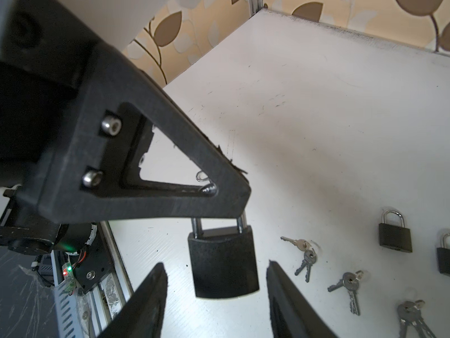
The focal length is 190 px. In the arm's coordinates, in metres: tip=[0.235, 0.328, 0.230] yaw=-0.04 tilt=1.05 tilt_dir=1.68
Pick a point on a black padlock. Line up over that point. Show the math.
Black padlock: pixel (222, 257)
Where the gripper would land: (215, 272)
Offset right in the picture ≈ 0.006 m
Offset up in the picture ≈ 0.005 m
Picture right, in the arm's axes = (cos(yaw), sin(yaw)) = (cos(-0.04), sin(-0.04)) = (0.999, -0.040)
Picture up, in the arm's axes = (-sin(yaw), cos(yaw)) = (0.040, 0.999)
Move = offset right × picture right + offset up × picture up = 0.006 × (0.999, -0.040) + 0.005 × (0.040, 0.999) = (0.006, 0.005) m
Target = tip + move = (0.235, 0.328) + (0.006, 0.005) = (0.241, 0.333) m
Distance to move = √(0.006² + 0.005²) = 0.008 m
Already lined up (within 0.02 m)? 0.008 < 0.02, so yes
